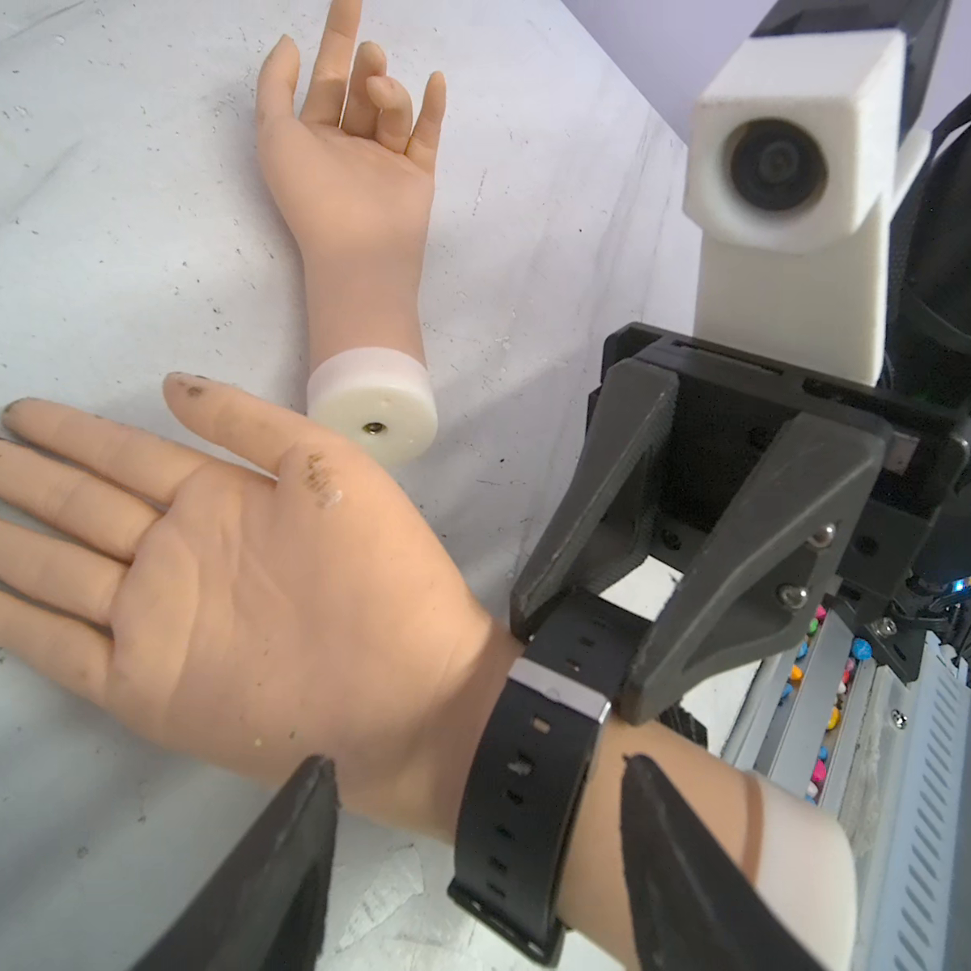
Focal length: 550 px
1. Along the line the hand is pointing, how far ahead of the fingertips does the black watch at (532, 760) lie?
0.4 inches
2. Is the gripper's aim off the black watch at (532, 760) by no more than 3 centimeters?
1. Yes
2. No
1
